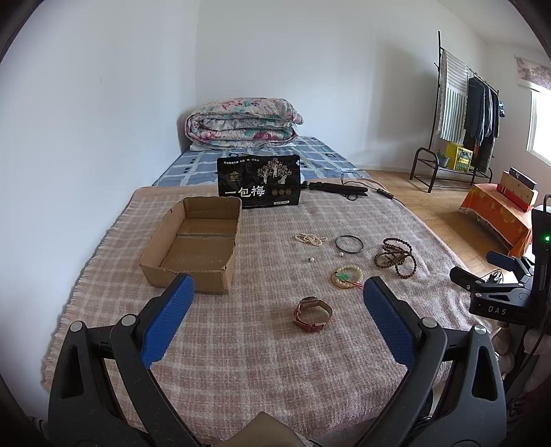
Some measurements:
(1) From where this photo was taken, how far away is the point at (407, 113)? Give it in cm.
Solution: 174.1 cm
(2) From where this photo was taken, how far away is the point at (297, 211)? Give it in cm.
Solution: 60.5 cm
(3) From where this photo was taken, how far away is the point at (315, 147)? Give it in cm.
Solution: 142.0 cm
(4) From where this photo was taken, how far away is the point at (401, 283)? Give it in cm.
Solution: 37.0 cm
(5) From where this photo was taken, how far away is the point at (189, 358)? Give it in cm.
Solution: 24.2 cm
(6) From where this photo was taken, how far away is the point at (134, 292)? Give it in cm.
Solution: 32.5 cm
